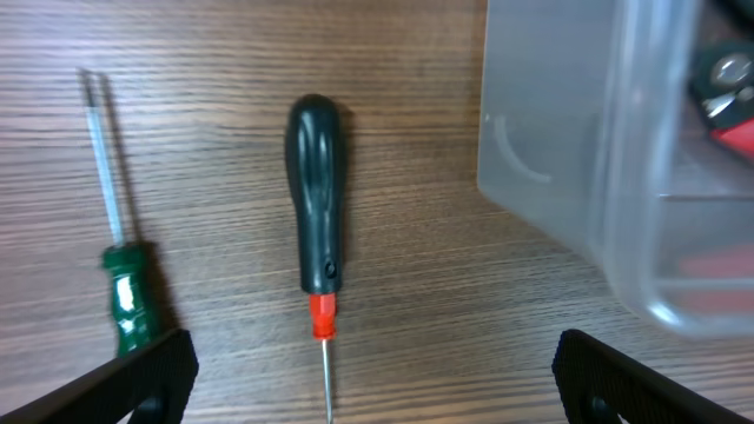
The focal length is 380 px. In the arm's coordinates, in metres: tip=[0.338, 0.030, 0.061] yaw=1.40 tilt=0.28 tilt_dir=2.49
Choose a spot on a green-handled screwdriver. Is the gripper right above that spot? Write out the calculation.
Green-handled screwdriver: pixel (124, 257)
Where the gripper would land: (352, 252)
Error right in the picture ≈ -0.088 m
Error up in the picture ≈ 0.004 m
Picture right, in the arm's axes = (cos(yaw), sin(yaw)) = (cos(1.40), sin(1.40)) = (0.170, 0.985)
Picture up, in the arm's axes = (-sin(yaw), cos(yaw)) = (-0.985, 0.170)
Move = error right * picture right + error up * picture up = -0.088 * (0.170, 0.985) + 0.004 * (-0.985, 0.170) = (-0.019, -0.086) m
Target = tip + move = (0.338, 0.030) + (-0.019, -0.086) = (0.319, -0.056) m
Length of the move = sqrt((-0.019)^2 + (-0.086)^2) = 0.088 m
Lined up (within 0.02 m)? 0.088 >= 0.02, so no
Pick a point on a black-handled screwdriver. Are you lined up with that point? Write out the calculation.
Black-handled screwdriver: pixel (315, 143)
Where the gripper would land: (352, 252)
Error right in the picture ≈ -0.014 m
Error up in the picture ≈ 0.048 m
Picture right, in the arm's axes = (cos(yaw), sin(yaw)) = (cos(1.40), sin(1.40)) = (0.170, 0.985)
Picture up, in the arm's axes = (-sin(yaw), cos(yaw)) = (-0.985, 0.170)
Move = error right * picture right + error up * picture up = -0.014 * (0.170, 0.985) + 0.048 * (-0.985, 0.170) = (-0.050, -0.006) m
Target = tip + move = (0.338, 0.030) + (-0.050, -0.006) = (0.288, 0.024) m
Length of the move = sqrt((-0.050)^2 + (-0.006)^2) = 0.050 m
Lined up (within 0.02 m)? 0.050 >= 0.02, so no
